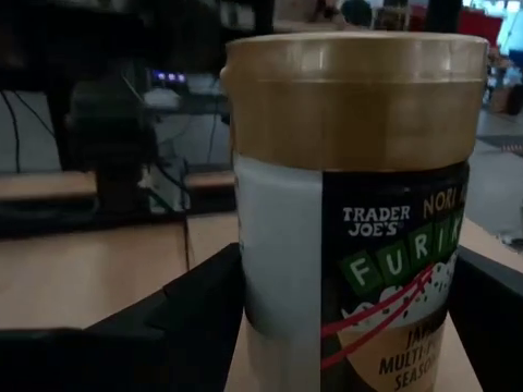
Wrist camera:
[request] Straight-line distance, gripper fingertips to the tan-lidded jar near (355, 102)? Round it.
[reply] 6 cm
